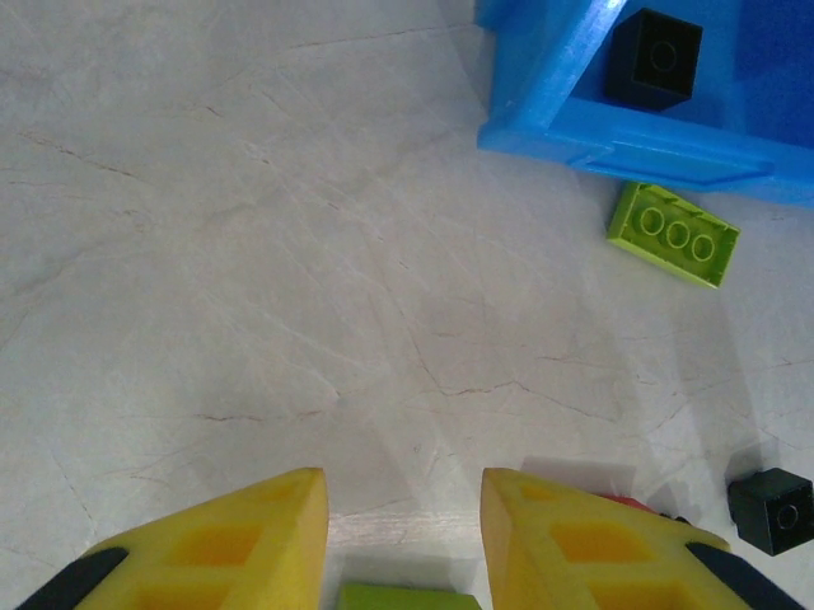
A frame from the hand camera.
1. Suppose the green brick at (656,225) gets flicked horizontally so it leaves the picture as soon as possible. Does it go left or right?
a) left b) right
b)
2. Which half of the frame is the worse place to drop a tool that must not touch the black cube at (654,47), left or right?
a) right b) left
a)
3. Scanning this photo from bottom to top, which of the black cube at (654,47) or the green brick at (656,225) do you reach last?
a) the black cube b) the green brick
a)
4. Rejecting the object shown lower in the frame, which of the black cube at (654,47) or the green brick at (656,225) would be chosen?
a) the green brick b) the black cube
b)
